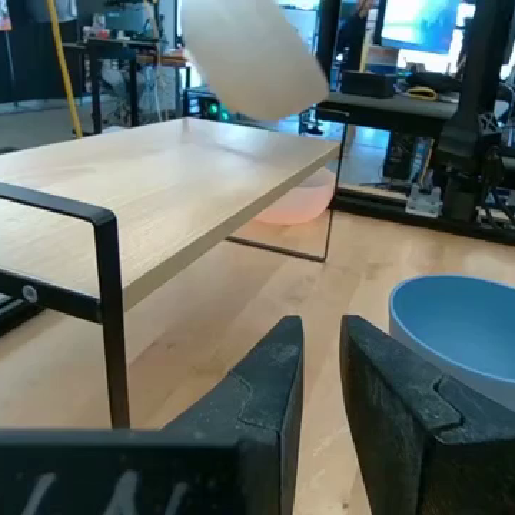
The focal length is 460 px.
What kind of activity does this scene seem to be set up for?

robot handling of tableware

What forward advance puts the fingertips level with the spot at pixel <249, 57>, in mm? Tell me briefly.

Estimated 310 mm.

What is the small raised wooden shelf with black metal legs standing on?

a light wood surface

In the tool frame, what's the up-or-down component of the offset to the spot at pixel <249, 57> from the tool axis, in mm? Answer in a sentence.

Moving 84 mm up aligns it.

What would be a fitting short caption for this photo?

Gripper's view of a workshop tabletop

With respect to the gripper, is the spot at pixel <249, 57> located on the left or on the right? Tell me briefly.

Left for the spot at pixel <249, 57>.

